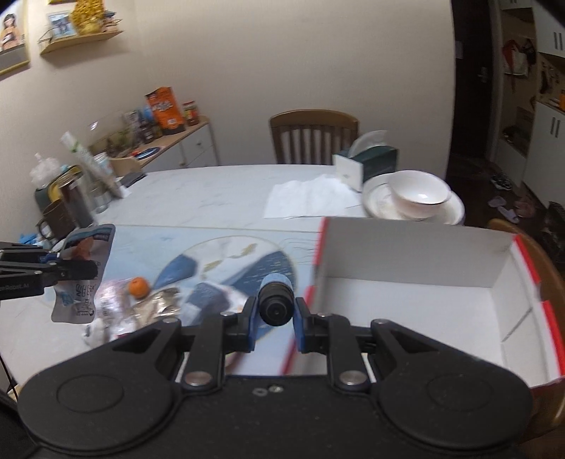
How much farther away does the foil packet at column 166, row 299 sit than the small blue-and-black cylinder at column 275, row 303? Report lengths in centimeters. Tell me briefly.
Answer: Just about 22.5 centimeters.
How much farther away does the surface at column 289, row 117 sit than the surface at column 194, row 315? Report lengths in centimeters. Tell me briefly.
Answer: Just about 91.2 centimeters.
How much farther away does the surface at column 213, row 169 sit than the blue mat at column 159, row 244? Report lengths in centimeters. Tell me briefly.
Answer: Just about 26.4 centimeters.
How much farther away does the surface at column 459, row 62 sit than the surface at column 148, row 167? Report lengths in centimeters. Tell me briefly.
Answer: Just about 79.6 centimeters.
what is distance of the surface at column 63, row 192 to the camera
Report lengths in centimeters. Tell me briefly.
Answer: About 52.8 centimeters.
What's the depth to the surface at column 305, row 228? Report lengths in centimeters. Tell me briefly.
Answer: Roughly 49.6 centimeters.
